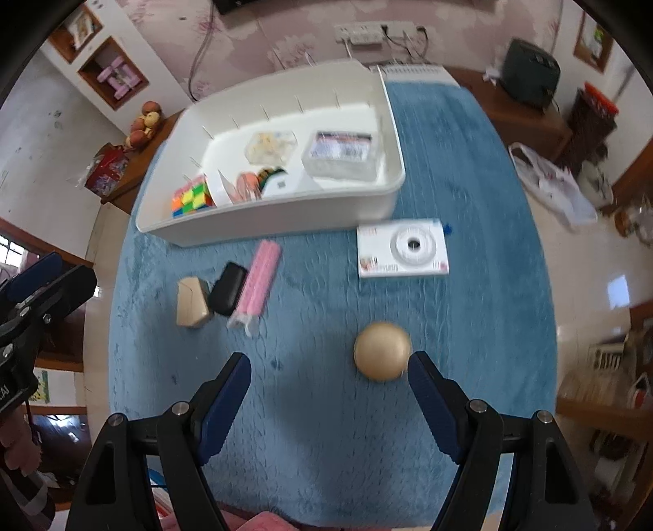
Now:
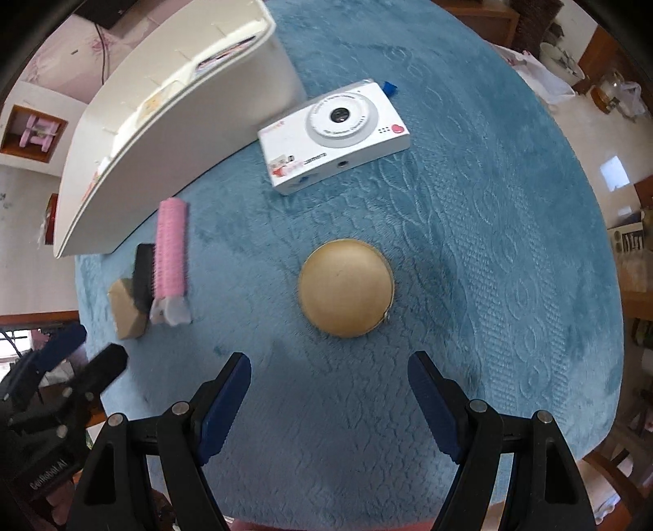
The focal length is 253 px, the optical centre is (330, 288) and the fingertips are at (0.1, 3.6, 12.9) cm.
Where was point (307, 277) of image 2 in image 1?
[361, 338]
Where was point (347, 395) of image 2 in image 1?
[360, 416]
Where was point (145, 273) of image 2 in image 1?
[229, 286]
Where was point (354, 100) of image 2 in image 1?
[425, 236]
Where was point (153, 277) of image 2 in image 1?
[240, 294]
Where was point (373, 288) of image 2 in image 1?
[398, 355]
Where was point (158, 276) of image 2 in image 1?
[245, 296]
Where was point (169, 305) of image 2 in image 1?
[250, 321]
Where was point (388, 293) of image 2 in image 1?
[406, 361]
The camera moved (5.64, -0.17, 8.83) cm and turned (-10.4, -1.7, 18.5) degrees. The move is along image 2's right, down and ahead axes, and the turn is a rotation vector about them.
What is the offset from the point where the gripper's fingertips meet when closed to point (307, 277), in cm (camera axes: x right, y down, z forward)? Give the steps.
Same point in image 1: (361, 338)
Lens distortion: small
Without the rotation = (361, 338) rotated by (10.4, 1.7, -18.5) degrees = (375, 279)
Disparity in x = 375 - 307 = 68 px
Pixels from centre = 375 - 330 = 45 px
Depth = (focal length * move right - pixels from centre * move ahead) / disparity = (253 * 5.64 - 45 * 8.83) / 68 = (1426.92 - 397.35) / 68 = 1029.57 / 68 = 15.1 cm
Right of the camera = (x - centre x) * depth / focal length = (307 - 330) * 15.1 / 253 = -1.4 cm
Down from the camera = (y - centre y) * depth / focal length = (277 - 288) * 15.1 / 253 = -0.7 cm
Offset = (right, down, depth) - fingertips = (-1.4, -0.7, 15.1) - (0.1, 3.6, 12.9) = (-1.5, -4.3, 2.2) cm
Is that point where the fingertips would close? no
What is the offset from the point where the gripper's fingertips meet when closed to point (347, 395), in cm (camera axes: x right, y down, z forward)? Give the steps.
Same point in image 1: (360, 416)
Lens distortion: too large to triangulate
Depth: about 15.2 cm
Right of the camera: about 1.1 cm
Down from the camera: about 6.8 cm
Offset = (right, down, depth) - fingertips = (1.1, 6.8, 15.2) - (0.1, 3.6, 12.9) = (1.0, 3.2, 2.3) cm
Is that point where the fingertips would close? no
